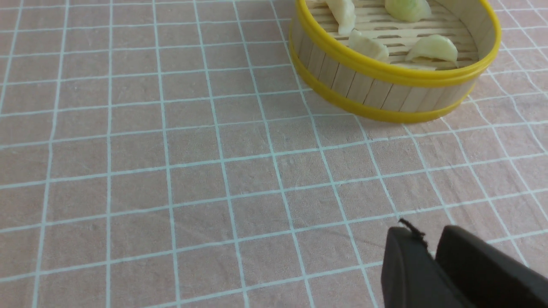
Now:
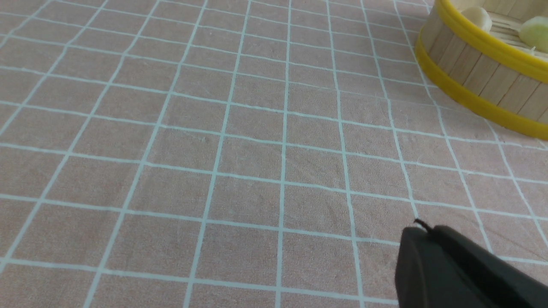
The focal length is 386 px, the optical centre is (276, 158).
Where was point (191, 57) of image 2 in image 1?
[61, 127]
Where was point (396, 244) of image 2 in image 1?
[281, 280]
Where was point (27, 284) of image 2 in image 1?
out of view
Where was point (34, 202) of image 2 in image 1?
out of view
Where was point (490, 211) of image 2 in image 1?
[359, 219]
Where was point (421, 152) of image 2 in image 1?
[299, 173]
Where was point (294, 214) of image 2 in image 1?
[189, 283]
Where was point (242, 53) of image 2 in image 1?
[113, 103]
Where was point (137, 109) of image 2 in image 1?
[17, 213]
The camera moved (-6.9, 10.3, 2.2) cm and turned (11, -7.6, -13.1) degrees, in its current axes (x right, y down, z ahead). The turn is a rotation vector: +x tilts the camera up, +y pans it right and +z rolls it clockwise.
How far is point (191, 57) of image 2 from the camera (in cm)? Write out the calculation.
In image 1: (61, 127)
Lens distortion: small
Without the rotation = (61, 127) rotated by (-11, 7.6, 13.1) degrees = (128, 161)
Parallax in y = 161 − 57 = 104 px
Pixels from centre = 161 − 158 = 3 px
Depth = (focal length × move down − pixels from centre × move ahead) / parallax = (386 × 10.3 − 3 × 2.2) / 104 = (3975.8 − 6.6) / 104 = 3969.2 / 104 = 38.2 cm
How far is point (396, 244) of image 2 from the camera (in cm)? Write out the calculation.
In image 1: (281, 280)
Lens distortion: small
Without the rotation = (281, 280) rotated by (-11, 7.6, 13.1) degrees = (295, 372)
Parallax in y = 372 − 244 = 128 px
Pixels from centre = 372 − 158 = 214 px
Depth = (focal length × move down − pixels from centre × move ahead) / parallax = (386 × 10.3 − 214 × 2.2) / 128 = (3975.8 − 470.8) / 128 = 3505 / 128 = 27.4 cm
